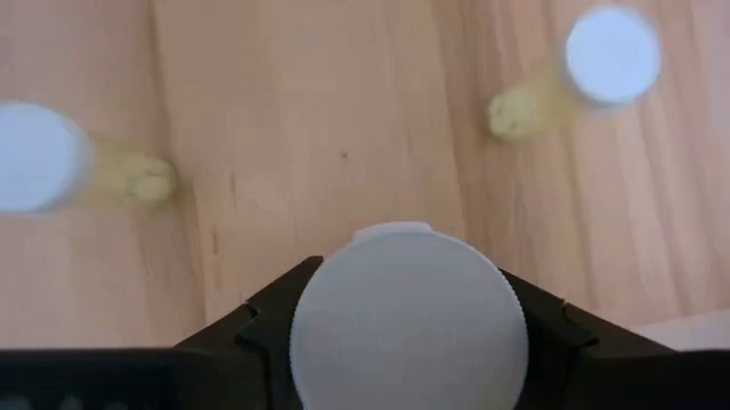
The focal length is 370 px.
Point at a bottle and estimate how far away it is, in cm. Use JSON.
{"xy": [597, 74], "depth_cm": 9.8}
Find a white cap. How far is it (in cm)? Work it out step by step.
Location: (47, 152)
Edge pixels: (46, 108), (46, 210)
Apparent size = 210 - 108 = 102 px
Physical size ~ 2.5 cm
Depth = focal length * physical size / apparent size = 370 * 2.5 / 102 = 9.1 cm
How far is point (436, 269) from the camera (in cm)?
7.4
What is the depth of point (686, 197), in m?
0.163
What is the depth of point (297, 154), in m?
0.153
